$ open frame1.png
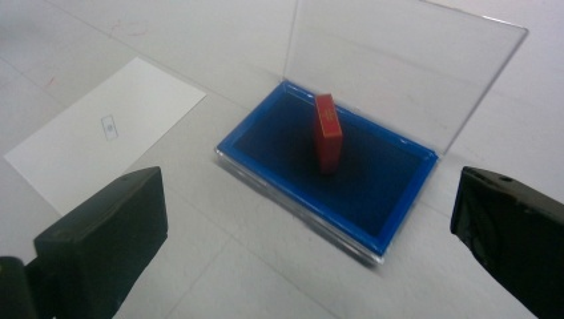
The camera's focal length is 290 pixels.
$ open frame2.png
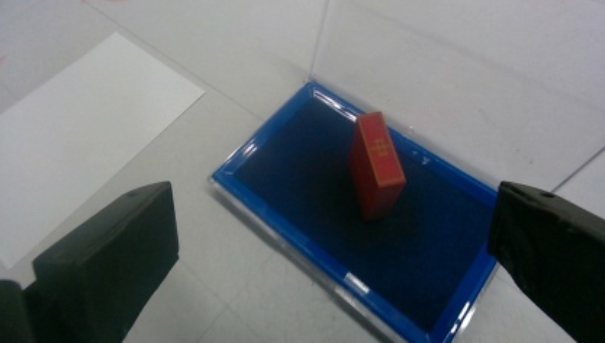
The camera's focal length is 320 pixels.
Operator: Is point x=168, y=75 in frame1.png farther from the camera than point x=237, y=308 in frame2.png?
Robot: Yes.
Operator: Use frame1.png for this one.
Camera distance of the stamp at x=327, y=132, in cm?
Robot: Approximately 16.1cm.
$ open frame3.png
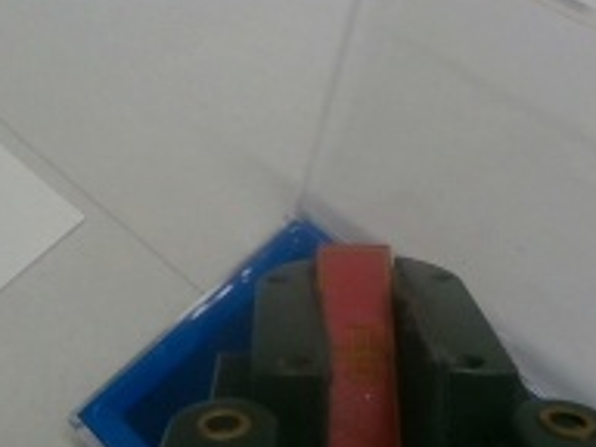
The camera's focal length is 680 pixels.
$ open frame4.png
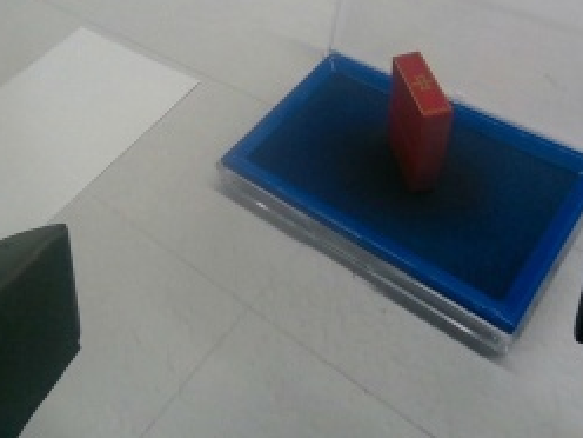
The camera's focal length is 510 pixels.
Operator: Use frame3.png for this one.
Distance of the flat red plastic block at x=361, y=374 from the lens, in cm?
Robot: Approximately 9.3cm.
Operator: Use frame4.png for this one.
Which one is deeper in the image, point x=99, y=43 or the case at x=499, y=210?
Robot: Point x=99, y=43.
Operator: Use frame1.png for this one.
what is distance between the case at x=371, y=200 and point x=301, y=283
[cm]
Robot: Approximately 6.7cm.
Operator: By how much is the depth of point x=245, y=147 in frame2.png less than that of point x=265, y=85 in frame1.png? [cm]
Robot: 9.3cm.
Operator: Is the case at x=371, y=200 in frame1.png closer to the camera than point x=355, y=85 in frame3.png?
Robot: Yes.
